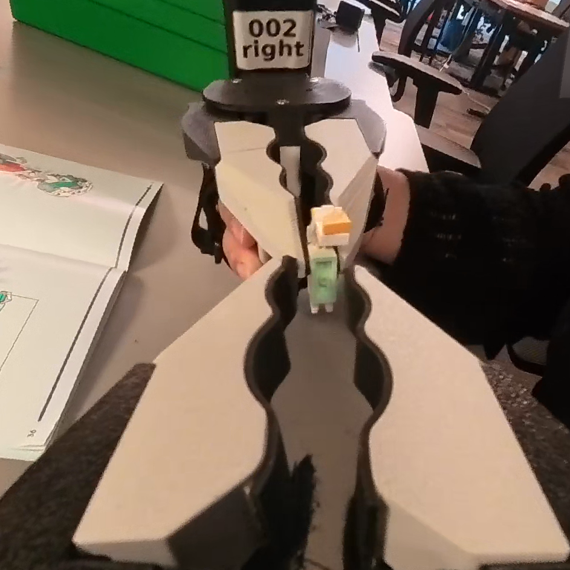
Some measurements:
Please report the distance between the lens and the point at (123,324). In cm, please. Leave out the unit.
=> 26.8
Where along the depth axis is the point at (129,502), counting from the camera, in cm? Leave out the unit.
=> 6.9
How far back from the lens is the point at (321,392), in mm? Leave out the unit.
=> 263
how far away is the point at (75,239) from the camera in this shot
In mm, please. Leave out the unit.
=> 299
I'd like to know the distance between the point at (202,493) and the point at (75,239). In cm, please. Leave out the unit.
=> 26.1
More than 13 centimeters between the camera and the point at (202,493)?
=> Nope.
